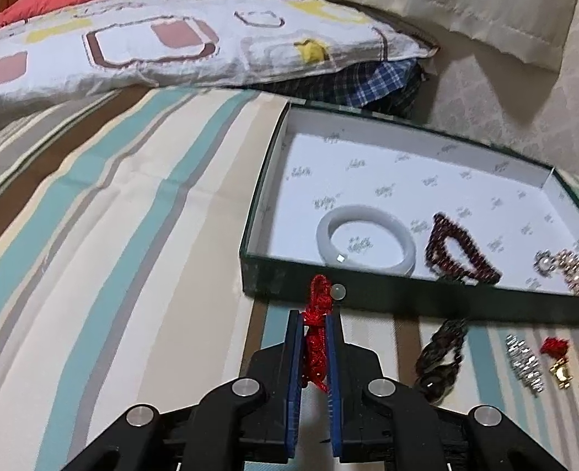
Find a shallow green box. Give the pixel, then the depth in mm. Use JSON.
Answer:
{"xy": [425, 298], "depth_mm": 179}

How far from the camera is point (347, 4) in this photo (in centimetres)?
97.9

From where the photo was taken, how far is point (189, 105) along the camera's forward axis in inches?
14.95

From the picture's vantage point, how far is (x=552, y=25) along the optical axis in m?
0.52

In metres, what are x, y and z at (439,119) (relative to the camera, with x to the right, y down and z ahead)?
(0.476, -0.377, 0.976)

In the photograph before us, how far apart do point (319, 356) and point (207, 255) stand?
0.12 meters

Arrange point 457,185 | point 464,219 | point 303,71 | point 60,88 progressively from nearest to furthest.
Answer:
point 464,219 → point 457,185 → point 60,88 → point 303,71

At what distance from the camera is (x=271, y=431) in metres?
0.06

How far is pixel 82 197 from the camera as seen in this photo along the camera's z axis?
0.24 metres

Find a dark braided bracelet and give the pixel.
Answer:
[441,362]

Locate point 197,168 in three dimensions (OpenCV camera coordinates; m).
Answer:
(-0.078, -0.057, 0.279)

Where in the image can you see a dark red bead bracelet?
(457, 248)

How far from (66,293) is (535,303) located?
0.30 meters

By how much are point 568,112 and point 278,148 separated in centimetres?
84.8

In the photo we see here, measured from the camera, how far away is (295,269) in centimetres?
17.2

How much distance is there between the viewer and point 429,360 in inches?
6.33

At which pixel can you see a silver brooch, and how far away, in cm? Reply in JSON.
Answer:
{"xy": [525, 365], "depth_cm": 16.4}

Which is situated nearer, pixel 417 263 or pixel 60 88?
pixel 417 263

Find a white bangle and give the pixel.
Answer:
(366, 239)

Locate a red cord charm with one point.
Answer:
[315, 351]

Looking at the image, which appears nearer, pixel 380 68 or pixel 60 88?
pixel 60 88

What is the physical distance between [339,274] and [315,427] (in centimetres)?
7.8

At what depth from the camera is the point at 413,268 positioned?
0.22 m
